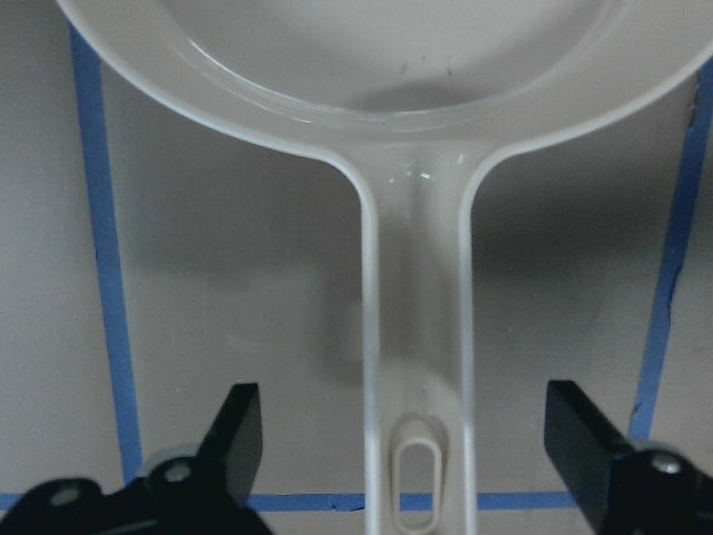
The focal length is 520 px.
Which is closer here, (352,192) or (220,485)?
(220,485)

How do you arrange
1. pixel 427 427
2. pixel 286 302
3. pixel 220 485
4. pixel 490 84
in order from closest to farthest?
pixel 220 485 → pixel 427 427 → pixel 490 84 → pixel 286 302

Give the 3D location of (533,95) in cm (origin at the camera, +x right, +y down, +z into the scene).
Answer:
(6.3, -6.4, 19.5)

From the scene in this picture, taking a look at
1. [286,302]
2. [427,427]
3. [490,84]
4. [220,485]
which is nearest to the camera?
[220,485]

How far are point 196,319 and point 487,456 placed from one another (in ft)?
0.48

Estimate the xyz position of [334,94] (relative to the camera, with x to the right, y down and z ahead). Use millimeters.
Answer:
(-11, -65, 196)

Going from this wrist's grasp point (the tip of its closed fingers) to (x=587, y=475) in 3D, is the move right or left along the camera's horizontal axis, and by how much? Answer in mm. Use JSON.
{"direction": "right", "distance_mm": 37}

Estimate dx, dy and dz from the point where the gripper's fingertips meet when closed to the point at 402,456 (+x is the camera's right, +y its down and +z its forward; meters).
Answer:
(0.006, 0.051, 0.087)

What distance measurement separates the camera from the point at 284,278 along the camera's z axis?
0.718 ft

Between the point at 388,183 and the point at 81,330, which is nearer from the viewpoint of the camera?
the point at 388,183

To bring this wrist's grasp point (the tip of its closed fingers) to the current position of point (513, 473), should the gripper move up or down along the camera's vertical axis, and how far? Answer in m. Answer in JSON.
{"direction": "down", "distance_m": 0.060}

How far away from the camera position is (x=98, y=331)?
0.22 m

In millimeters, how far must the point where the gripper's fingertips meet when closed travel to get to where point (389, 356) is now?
22

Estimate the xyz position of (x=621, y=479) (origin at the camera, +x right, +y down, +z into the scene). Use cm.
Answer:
(4.8, 4.0, 9.7)

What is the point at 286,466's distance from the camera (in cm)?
24.4

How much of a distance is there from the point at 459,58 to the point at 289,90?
65mm

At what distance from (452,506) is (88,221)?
0.569 feet

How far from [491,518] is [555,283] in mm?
123

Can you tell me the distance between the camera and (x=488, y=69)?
0.20 m

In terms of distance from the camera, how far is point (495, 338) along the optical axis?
0.751 feet

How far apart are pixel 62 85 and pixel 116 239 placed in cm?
6.1

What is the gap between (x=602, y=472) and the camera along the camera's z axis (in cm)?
10.7

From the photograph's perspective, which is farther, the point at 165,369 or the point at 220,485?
the point at 165,369

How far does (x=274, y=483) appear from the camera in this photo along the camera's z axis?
0.810ft

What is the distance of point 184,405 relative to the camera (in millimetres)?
234

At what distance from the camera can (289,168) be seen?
20.6 centimetres

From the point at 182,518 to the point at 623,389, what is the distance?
21.6 cm
